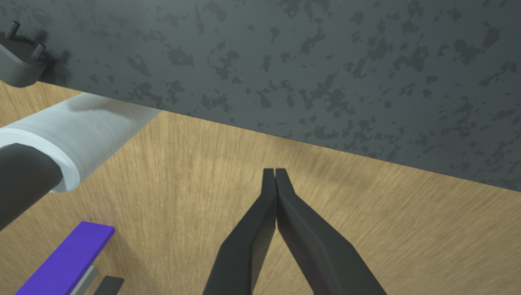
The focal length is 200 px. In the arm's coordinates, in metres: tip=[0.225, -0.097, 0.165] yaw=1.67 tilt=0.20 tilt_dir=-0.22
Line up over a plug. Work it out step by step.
Plug: pixel (19, 59)
Going straight down, the gripper lands at: (273, 121)
Error right in the image: about -0.201 m
Error up in the image: about 0.057 m
Image right, in the arm's axes = (cos(yaw), sin(yaw)) = (cos(1.67), sin(1.67)) = (-0.099, 0.995)
Image up, in the arm's axes = (-sin(yaw), cos(yaw)) = (-0.995, -0.099)
Move = error right * image right + error up * image up = -0.201 * (-0.099, 0.995) + 0.057 * (-0.995, -0.099) = (-0.037, -0.206) m
Goal = tip + move = (0.225, -0.097) + (-0.037, -0.206) = (0.188, -0.303) m
Distance to move = sqrt((-0.037)^2 + (-0.206)^2) = 0.209 m
Lined up to begin with (within 0.02 m)? 0.209 >= 0.02, so no
